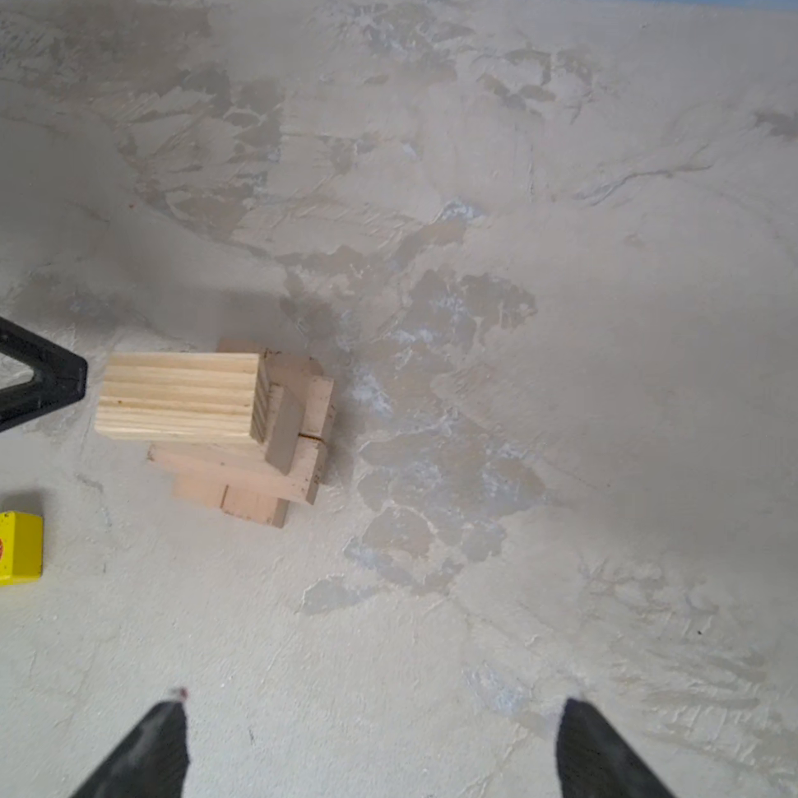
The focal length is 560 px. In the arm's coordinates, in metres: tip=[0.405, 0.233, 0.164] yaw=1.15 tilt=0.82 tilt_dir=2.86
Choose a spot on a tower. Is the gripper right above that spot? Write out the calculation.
Tower: at (191, 405)
Going straight down, the gripper lands at: (420, 679)
Error right in the picture ≈ -0.072 m
Error up in the picture ≈ 0.088 m
Picture right, in the arm's axes = (cos(yaw), sin(yaw)) = (cos(1.15), sin(1.15)) = (0.408, 0.913)
Picture up, in the arm's axes = (-sin(yaw), cos(yaw)) = (-0.913, 0.408)
Move = error right · picture right + error up · picture up = -0.072 · (0.408, 0.913) + 0.088 · (-0.913, 0.408) = (-0.110, -0.030) m
Goal = tip + move = (0.405, 0.233) + (-0.110, -0.030) = (0.295, 0.203) m
Length of the move = √((-0.110)² + (-0.030)²) = 0.114 m
Lined up (within 0.02 m)? 0.114 ≥ 0.02, so no
